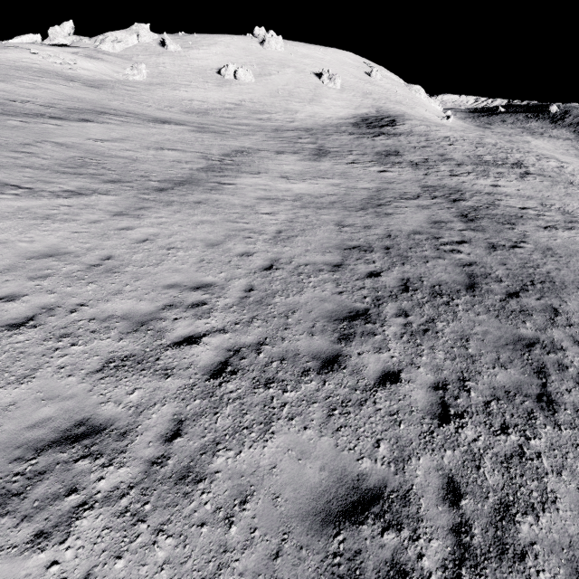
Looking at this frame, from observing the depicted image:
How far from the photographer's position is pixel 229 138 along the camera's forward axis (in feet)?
89.6

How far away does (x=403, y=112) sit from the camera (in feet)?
212

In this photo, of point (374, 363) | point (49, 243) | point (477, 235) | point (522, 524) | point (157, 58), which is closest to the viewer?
point (522, 524)

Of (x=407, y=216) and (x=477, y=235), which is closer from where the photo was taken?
(x=477, y=235)

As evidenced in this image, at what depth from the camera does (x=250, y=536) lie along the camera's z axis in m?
3.47

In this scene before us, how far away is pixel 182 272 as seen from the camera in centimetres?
805

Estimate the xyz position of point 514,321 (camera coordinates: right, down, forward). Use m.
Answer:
(5.87, 0.84, 7.56)

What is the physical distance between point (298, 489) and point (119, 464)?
2474 mm

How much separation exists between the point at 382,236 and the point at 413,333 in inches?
233

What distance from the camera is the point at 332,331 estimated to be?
22.0ft

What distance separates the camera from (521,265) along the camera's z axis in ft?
34.3

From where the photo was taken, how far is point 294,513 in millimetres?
3697

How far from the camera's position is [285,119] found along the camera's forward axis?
49281 mm

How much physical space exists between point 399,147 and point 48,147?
1251 inches

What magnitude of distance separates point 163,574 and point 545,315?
9941 millimetres

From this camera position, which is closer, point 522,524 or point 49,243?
point 522,524

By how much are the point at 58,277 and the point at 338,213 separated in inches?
426

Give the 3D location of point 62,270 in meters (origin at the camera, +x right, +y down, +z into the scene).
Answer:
(-5.76, -0.47, 7.36)

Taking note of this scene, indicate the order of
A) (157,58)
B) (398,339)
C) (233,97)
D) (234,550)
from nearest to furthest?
(234,550) → (398,339) → (233,97) → (157,58)

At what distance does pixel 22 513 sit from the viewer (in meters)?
3.43

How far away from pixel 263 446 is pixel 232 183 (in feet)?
46.3

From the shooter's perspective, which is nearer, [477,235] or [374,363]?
[374,363]

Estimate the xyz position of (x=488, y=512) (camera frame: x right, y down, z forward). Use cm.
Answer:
(266, 298, 387)
